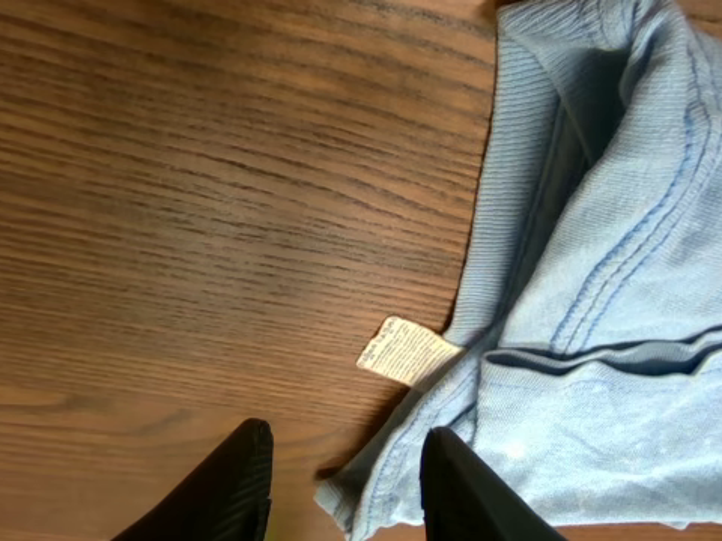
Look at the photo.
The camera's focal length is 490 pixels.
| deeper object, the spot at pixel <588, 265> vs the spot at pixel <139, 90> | the spot at pixel <588, 265> |
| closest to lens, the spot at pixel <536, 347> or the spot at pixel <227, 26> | the spot at pixel <227, 26> |
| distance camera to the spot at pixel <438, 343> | 16.5cm |
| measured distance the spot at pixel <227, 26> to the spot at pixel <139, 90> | 2.6cm |
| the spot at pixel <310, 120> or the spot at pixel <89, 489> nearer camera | the spot at pixel <310, 120> |
